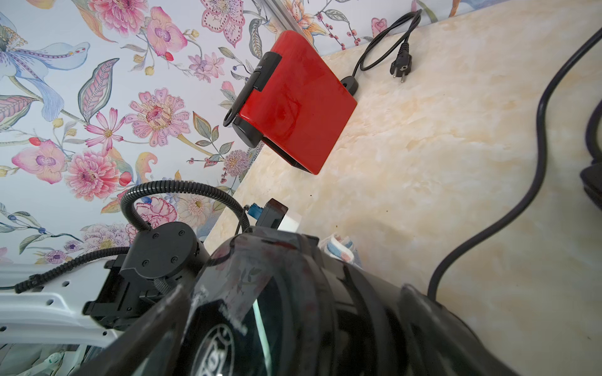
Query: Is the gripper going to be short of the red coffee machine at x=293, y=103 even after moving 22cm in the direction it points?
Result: Yep
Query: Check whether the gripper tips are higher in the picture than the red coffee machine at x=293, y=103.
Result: Nope
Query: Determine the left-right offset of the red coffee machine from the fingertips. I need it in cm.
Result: Left 0.5cm
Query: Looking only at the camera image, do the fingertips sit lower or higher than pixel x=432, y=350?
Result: Higher
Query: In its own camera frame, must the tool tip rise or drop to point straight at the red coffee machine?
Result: Up
